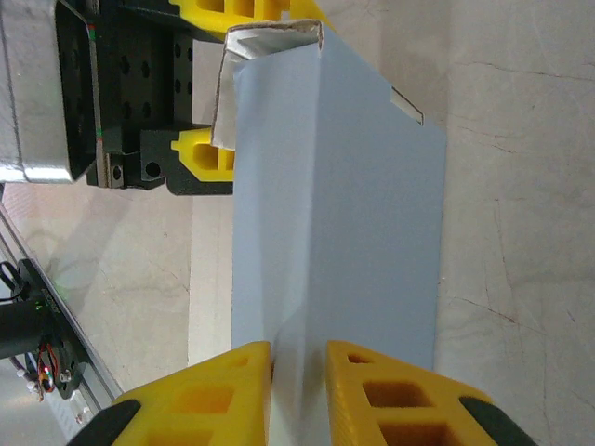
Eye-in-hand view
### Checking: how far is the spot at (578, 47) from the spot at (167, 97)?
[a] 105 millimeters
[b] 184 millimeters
b

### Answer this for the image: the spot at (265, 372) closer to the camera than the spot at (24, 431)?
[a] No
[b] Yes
b

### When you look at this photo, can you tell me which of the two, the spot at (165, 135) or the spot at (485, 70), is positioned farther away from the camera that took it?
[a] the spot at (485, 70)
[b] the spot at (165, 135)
a

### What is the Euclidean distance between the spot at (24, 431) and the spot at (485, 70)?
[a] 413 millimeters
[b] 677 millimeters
b

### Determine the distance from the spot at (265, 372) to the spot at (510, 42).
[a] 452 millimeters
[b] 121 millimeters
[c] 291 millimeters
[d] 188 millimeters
d

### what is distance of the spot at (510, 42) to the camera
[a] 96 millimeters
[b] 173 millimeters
b

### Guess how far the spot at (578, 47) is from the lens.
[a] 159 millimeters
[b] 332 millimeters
a

